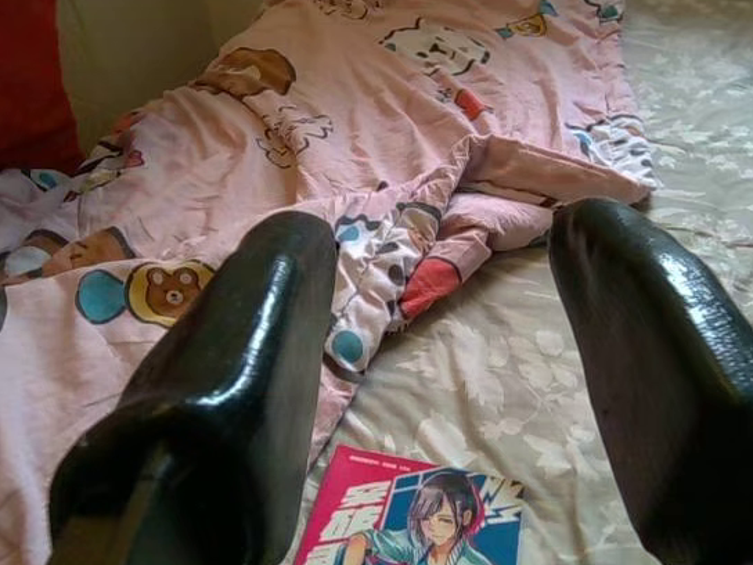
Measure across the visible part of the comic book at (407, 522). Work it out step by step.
Real size: about 14.7 cm
Edge pixels: (313, 511), (518, 535)
Apparent size = sqrt((518 - 313)^2 + (535 - 511)^2) = 206 px
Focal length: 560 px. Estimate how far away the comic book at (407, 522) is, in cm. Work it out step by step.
Distance from the camera = focal length * real size / apparent size = 560 * 14.7 / 206 = 40.0 cm
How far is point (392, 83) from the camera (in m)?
0.849
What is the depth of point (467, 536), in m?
0.390
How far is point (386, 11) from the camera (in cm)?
104.5
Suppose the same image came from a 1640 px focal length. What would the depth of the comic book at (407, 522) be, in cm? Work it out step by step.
Distance from the camera = focal length * real size / apparent size = 1640 * 14.7 / 206 = 117.0 cm
